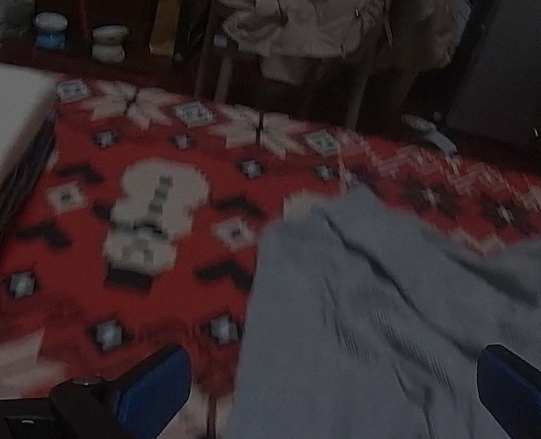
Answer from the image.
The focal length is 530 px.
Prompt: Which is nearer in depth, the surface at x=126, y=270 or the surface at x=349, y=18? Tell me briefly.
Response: The surface at x=126, y=270 sits closer.

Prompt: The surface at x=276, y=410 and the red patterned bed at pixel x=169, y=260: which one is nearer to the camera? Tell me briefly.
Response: The surface at x=276, y=410 is the nearer one.

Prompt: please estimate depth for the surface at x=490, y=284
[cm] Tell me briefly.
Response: Around 36.4cm.

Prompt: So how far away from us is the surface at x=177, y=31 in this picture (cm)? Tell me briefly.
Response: The camera is 166.5cm from the surface at x=177, y=31.

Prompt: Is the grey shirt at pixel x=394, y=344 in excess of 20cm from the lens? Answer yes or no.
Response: yes

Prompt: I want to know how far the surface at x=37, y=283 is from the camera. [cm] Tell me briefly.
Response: Roughly 30.3cm from the viewpoint.

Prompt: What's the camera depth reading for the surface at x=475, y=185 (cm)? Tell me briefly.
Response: Roughly 51.0cm.

